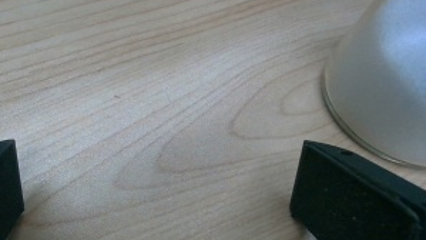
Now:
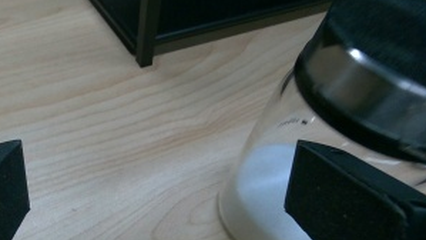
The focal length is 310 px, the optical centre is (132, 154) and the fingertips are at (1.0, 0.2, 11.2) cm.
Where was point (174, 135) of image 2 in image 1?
[250, 0]
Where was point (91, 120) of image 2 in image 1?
out of view
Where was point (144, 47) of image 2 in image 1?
out of view
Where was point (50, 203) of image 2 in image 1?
[83, 88]
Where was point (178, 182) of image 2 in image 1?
[262, 59]
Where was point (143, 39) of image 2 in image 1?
out of view
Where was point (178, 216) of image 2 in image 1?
[266, 104]
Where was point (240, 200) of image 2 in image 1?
[386, 63]
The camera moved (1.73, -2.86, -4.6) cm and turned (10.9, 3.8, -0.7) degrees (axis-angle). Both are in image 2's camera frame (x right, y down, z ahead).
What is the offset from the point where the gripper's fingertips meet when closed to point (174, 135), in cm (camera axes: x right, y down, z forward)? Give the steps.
Same point in image 1: (250, 0)
Lens distortion: small
With the camera's turn undone = (250, 0) rotated by (-10.9, -3.8, 0.7) degrees = (221, 72)
Disparity in y = 72 - 135 = -63 px
Pixels from centre = 72 - 154 = -82 px
Depth = (focal length * move down - pixels from centre * move ahead) / disparity = (310 * (-2.86) - (-82) * (-4.6)) / (-63) = (-886.6 - 377.2) / (-63) = -1263.8 / (-63) = 20.1 cm
Right of the camera = (x - centre x) * depth / focal length = (174 - 132) * 20.1 / 310 = 2.7 cm
Down from the camera = (y - centre y) * depth / focal length = (135 - 154) * 20.1 / 310 = -1.2 cm
From the fingertips = (right, down, depth) - fingertips = (2.7, -1.2, 20.1) - (1.0, 0.2, 11.2) = (1.7, -1.4, 8.9) cm
If I closed now, would that point be between the fingertips? no
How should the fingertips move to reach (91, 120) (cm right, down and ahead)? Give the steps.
Same point in image 1: out of view, so can't triangulate
Depth by eye: about 20.1 cm
Right of the camera = (x - centre x) * depth / focal length = (91 - 132) * 20.1 / 310 = -2.7 cm
Down from the camera = (y - centre y) * depth / focal length = (120 - 154) * 20.1 / 310 = -2.2 cm
From the fingertips = (right, down, depth) - fingertips = (-2.7, -2.2, 20.1) - (1.0, 0.2, 11.2) = (-3.7, -2.4, 8.9) cm
If I closed now, would that point be between the fingertips? no
